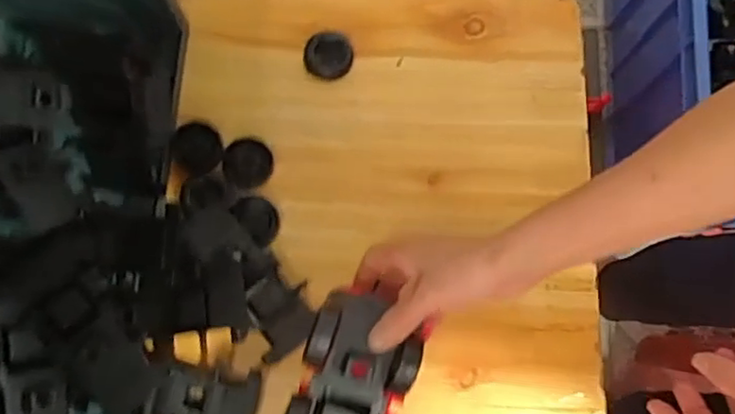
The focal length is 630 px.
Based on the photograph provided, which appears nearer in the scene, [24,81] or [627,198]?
[627,198]

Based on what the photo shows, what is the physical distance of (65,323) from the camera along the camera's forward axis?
1.708 ft

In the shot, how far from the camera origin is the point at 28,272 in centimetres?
53.2

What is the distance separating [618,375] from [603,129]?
45.3 centimetres

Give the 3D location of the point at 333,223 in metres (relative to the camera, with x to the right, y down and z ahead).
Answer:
(-0.032, 0.016, 0.600)

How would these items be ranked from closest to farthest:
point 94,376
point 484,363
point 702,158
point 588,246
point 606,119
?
1. point 702,158
2. point 588,246
3. point 94,376
4. point 484,363
5. point 606,119

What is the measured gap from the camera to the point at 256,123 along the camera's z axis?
24.12 inches

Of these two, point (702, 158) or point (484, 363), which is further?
point (484, 363)

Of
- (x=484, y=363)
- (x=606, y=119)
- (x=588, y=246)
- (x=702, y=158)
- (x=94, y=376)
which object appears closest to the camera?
(x=702, y=158)

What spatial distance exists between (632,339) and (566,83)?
65.4 centimetres

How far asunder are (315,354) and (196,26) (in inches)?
13.63

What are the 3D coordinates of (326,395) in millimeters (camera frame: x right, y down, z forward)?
(-31, 143, 480)

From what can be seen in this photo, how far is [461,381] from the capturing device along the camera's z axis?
57.2 centimetres

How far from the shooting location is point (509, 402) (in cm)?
56.8

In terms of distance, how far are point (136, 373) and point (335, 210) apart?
224 millimetres

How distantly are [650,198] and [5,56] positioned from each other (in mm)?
568

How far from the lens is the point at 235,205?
1.895 feet

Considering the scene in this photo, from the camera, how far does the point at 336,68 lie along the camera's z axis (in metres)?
0.62

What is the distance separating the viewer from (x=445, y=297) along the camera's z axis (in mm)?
448

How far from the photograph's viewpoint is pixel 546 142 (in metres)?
0.61

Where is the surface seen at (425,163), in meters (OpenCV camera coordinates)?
(0.056, -0.042, 0.612)

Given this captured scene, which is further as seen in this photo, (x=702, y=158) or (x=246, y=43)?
(x=246, y=43)

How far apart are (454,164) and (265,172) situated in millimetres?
180
